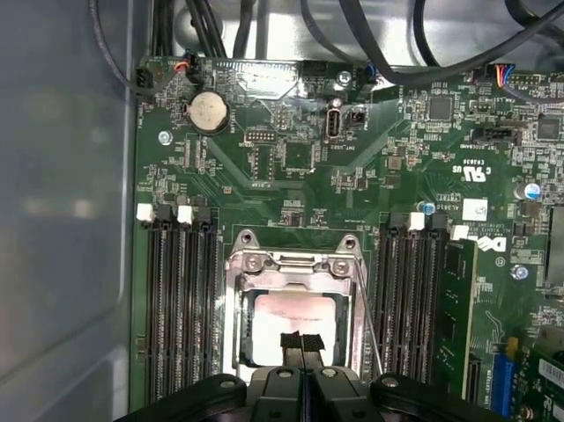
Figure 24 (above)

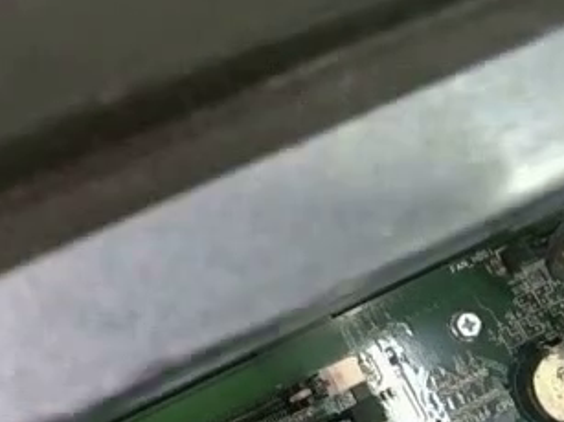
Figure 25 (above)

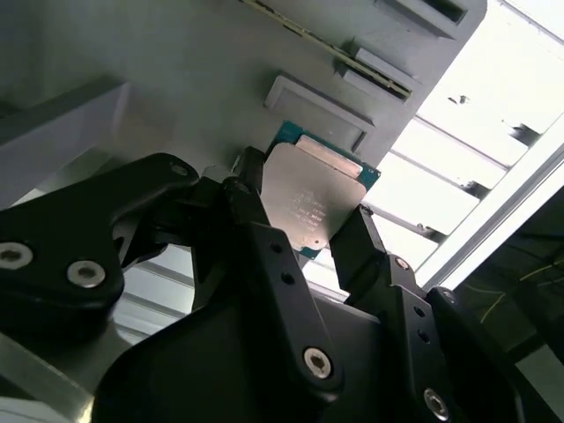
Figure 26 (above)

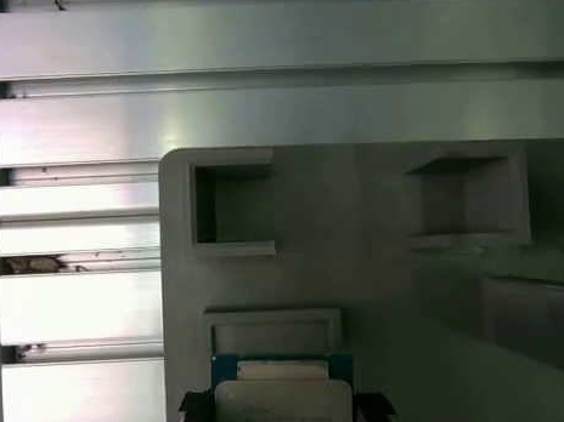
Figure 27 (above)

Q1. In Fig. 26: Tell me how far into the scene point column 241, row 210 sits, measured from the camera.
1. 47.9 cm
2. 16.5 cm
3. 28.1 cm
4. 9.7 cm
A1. 4

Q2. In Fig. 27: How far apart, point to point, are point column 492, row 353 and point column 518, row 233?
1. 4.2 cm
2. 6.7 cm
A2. 2

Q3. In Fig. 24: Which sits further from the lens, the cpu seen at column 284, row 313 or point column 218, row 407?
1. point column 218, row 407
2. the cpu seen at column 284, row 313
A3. 2

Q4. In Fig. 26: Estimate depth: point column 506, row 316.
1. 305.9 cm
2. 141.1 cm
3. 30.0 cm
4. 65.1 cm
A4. 2

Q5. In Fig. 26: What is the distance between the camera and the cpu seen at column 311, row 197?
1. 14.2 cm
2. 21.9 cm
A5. 1

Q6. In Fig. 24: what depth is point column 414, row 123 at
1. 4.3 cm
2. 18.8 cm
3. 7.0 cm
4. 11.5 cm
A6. 2

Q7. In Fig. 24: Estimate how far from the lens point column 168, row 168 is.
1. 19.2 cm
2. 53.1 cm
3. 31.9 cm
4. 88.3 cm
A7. 1

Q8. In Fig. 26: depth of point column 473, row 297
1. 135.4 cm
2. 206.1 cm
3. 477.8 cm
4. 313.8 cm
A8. 1

